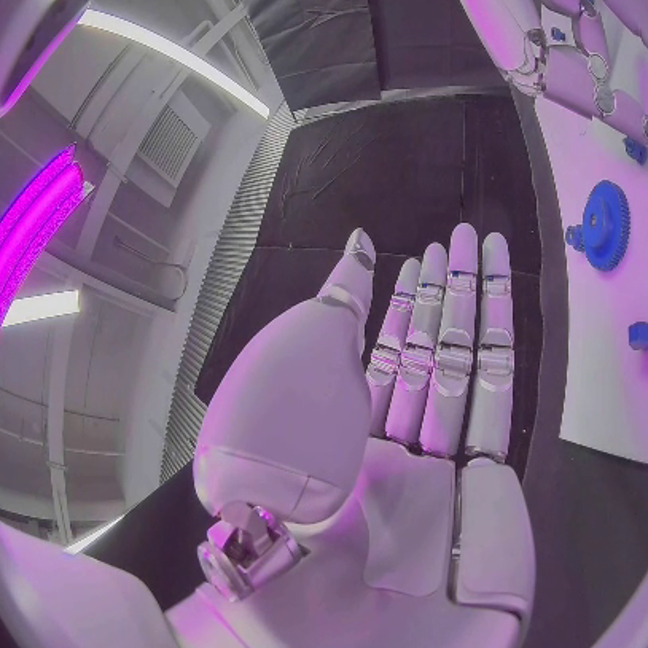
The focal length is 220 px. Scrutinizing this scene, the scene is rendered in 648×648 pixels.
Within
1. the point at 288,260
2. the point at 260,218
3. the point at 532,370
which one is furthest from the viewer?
the point at 260,218

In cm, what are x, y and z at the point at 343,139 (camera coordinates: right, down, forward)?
(9.1, -78.9, 98.9)

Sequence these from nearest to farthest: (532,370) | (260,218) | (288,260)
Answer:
(532,370), (288,260), (260,218)

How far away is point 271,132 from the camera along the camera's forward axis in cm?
144.2

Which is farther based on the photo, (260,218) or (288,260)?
(260,218)

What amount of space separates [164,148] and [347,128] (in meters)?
1.744

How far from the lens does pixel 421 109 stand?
0.803 m

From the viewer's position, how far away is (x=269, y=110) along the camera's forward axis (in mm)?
1598

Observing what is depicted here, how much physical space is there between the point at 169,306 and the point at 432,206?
6.262 feet

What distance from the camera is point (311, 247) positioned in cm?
92.0

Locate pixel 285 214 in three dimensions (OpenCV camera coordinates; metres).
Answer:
(-0.203, -0.454, 1.059)

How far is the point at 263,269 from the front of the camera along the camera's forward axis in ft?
3.417

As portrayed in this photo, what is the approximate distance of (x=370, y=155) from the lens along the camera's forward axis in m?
0.877

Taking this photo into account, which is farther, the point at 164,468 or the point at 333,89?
the point at 164,468

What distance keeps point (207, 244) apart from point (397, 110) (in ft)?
4.799

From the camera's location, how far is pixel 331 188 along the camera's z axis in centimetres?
94.1

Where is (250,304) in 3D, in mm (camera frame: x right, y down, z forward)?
(-359, -73, 1029)

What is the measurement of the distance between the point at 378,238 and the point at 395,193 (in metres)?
0.178

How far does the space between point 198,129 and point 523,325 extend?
8.819 ft

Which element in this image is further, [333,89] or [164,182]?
[164,182]

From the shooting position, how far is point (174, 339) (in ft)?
4.752

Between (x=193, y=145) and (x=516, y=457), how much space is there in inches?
110.53

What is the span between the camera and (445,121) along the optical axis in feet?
2.375
